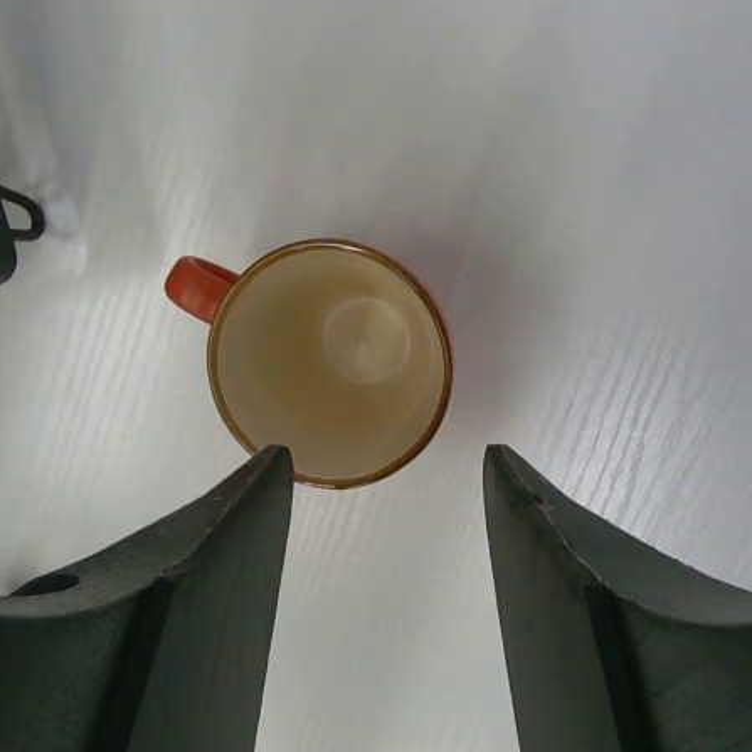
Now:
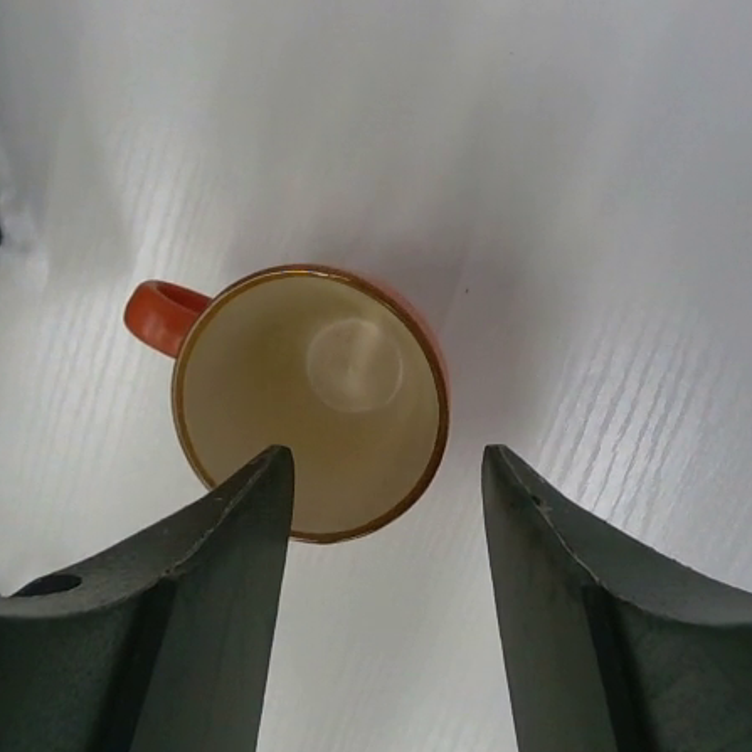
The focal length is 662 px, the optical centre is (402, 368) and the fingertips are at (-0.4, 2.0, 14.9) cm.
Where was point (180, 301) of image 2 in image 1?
[215, 273]
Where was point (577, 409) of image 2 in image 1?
[567, 383]
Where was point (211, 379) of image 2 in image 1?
[241, 345]
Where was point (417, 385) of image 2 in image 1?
[422, 360]
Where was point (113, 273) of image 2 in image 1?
[146, 258]
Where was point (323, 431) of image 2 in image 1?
[334, 401]
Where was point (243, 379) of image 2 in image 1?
[268, 347]
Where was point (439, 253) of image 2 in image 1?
[444, 240]
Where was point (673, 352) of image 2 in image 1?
[655, 330]
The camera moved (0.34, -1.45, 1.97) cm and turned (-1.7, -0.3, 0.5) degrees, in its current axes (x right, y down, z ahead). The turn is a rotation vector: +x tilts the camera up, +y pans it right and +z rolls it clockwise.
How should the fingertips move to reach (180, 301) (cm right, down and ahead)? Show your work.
Same point in image 1: (215, 273)
Lens distortion: small
With the camera's turn undone = (215, 273) rotated by (1.7, 0.3, -0.5) degrees = (217, 255)
Shift in y = 255 − 301 = -46 px
Pixels from centre = 255 − 368 = -113 px
Depth = (focal length × move down − pixels from centre × move ahead) ÷ shift = (662 × (-1.45) − (-113) × 1.97) ÷ (-46) = (-959.9 − (-222.61)) ÷ (-46) = -737.29 ÷ (-46) = 16.0 cm
Right of the camera = (x − centre x) × depth ÷ focal length = (180 − 402) × 16.0 ÷ 662 = -5.4 cm
Down from the camera = (y − centre y) × depth ÷ focal length = (301 − 368) × 16.0 ÷ 662 = -1.6 cm
From the fingertips = (right, down, depth) − fingertips = (-5.4, -1.6, 16.0) − (-0.4, 2.0, 14.9) = (-5.0, -3.6, 1.1) cm
Between the fingers? no
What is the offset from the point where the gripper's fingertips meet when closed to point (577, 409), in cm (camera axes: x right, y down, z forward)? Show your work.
Same point in image 1: (567, 383)
Lens distortion: small
With the camera's turn undone = (567, 383) rotated by (1.7, 0.3, -0.5) degrees = (571, 362)
Shift in y = 362 − 409 = -47 px
Pixels from centre = 362 − 368 = -6 px
Depth = (focal length × move down − pixels from centre × move ahead) ÷ shift = (662 × (-1.45) − (-6) × 1.97) ÷ (-47) = (-959.9 − (-11.82)) ÷ (-47) = -948.08 ÷ (-47) = 20.2 cm
Right of the camera = (x − centre x) × depth ÷ focal length = (577 − 402) × 20.2 ÷ 662 = 5.3 cm
Down from the camera = (y − centre y) × depth ÷ focal length = (409 − 368) × 20.2 ÷ 662 = 1.3 cm
From the fingertips = (right, down, depth) − fingertips = (5.3, 1.3, 20.2) − (-0.4, 2.0, 14.9) = (5.7, -0.7, 5.3) cm
Between the fingers? no
